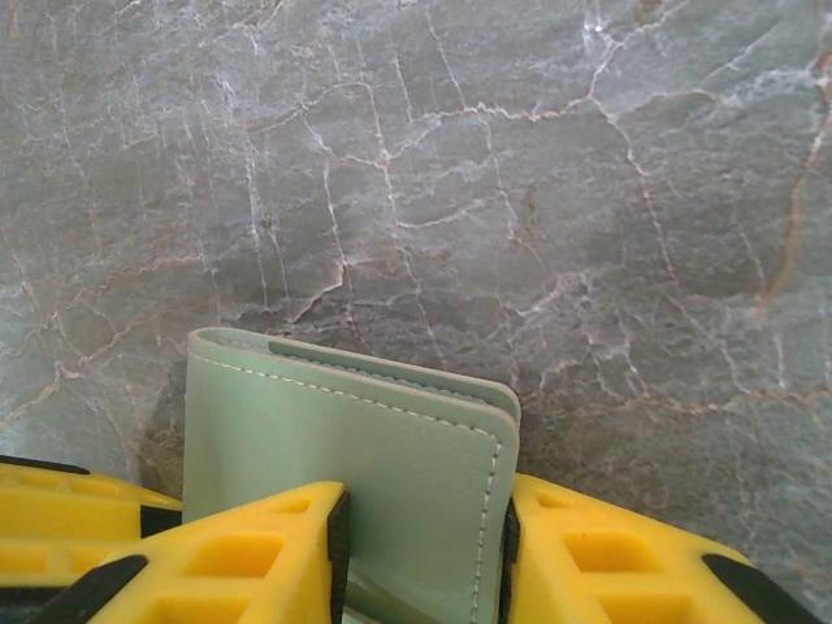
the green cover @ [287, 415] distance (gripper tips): 3 cm
